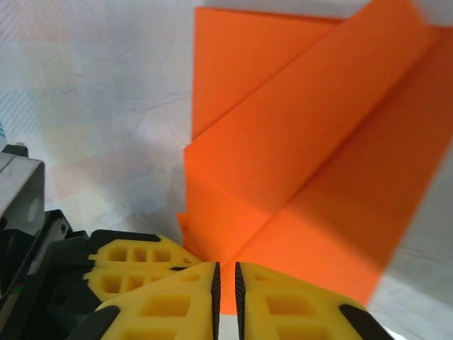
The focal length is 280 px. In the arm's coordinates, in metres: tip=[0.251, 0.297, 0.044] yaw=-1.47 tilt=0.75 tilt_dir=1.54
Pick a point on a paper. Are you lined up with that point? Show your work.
Paper: pixel (304, 142)
Where the gripper would land if lowered vertically: (280, 234)
Offset right in the image ≈ 0.007 m
Offset up in the image ≈ 0.040 m
Image right, in the arm's axes = (cos(yaw), sin(yaw)) = (cos(-1.47), sin(-1.47)) = (0.101, -0.995)
Image up, in the arm's axes = (-sin(yaw), cos(yaw)) = (0.995, 0.101)
Move = offset right × image right + offset up × image up = 0.007 × (0.101, -0.995) + 0.040 × (0.995, 0.101) = (0.041, -0.003) m
Target = tip + move = (0.251, 0.297) + (0.041, -0.003) = (0.292, 0.294) m
Distance to move = √(0.041² + (-0.003)²) = 0.041 m
Lined up (within 0.02 m)? 0.041 ≥ 0.02, so no
